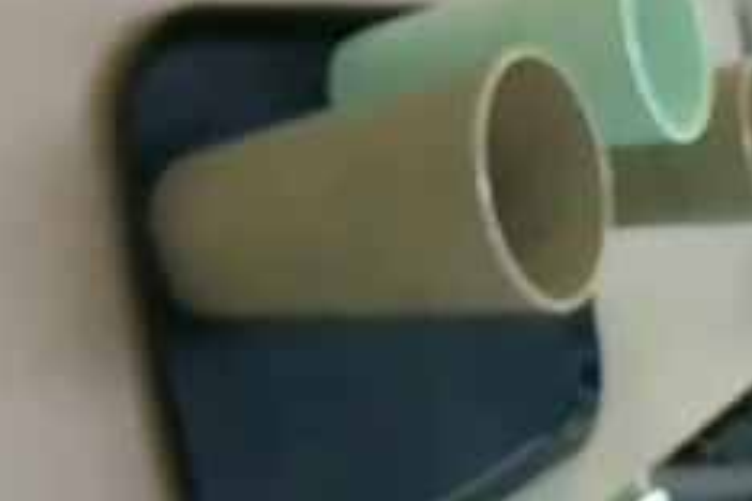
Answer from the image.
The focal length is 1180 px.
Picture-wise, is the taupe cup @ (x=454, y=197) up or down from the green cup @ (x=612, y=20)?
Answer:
down
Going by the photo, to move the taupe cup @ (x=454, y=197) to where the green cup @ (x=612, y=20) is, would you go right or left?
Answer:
right
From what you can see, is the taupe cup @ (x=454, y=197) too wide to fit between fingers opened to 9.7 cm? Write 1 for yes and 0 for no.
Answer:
0
